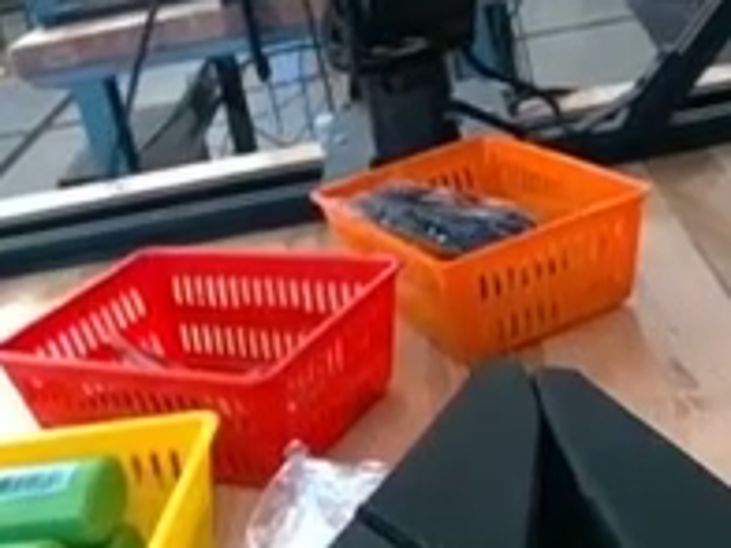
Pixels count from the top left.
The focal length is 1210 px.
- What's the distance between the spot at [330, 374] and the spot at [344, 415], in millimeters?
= 25
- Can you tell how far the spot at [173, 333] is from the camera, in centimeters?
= 59.5
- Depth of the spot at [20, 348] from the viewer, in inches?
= 20.9
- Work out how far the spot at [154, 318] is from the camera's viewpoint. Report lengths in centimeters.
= 59.0
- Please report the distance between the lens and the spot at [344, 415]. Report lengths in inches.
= 19.9
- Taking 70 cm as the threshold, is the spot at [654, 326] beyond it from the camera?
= No.
